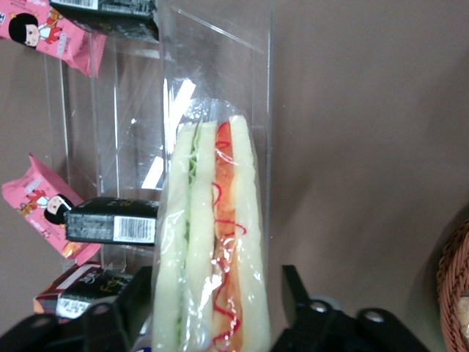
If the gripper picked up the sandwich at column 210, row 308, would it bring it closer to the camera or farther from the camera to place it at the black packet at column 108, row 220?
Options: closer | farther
farther
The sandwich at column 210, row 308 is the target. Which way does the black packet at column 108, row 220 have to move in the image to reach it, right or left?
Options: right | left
right
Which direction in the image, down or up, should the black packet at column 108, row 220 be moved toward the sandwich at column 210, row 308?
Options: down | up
down
